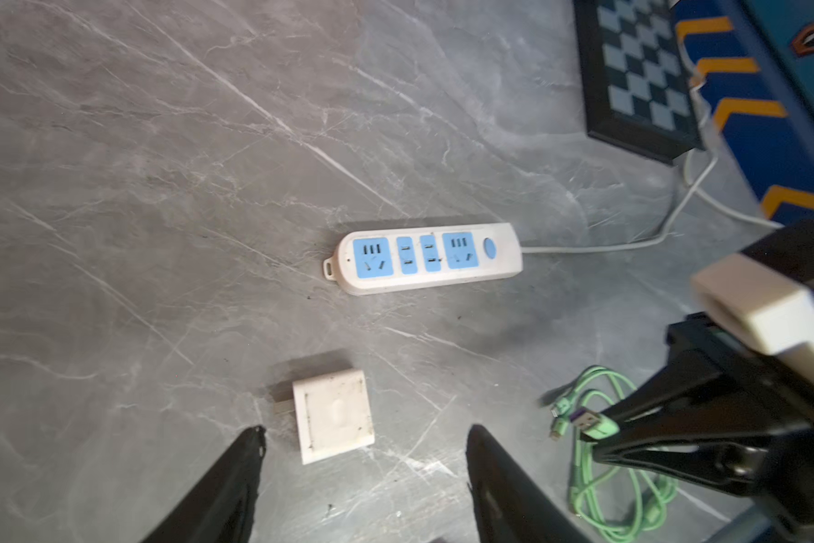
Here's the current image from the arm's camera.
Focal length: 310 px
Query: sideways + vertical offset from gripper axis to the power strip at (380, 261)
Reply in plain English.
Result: To center the power strip at (380, 261) on the tool axis, the gripper moves 1.2 cm to the right and 3.1 cm down.
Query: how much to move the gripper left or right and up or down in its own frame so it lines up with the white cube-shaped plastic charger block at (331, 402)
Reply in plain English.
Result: You'd move 2.7 cm to the left and 10.2 cm down.
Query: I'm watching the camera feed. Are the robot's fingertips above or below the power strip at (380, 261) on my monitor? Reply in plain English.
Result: In the image, the robot's fingertips are below the power strip at (380, 261).
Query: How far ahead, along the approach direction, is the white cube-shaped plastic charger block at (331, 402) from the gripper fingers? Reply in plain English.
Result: 10.3 cm or so.
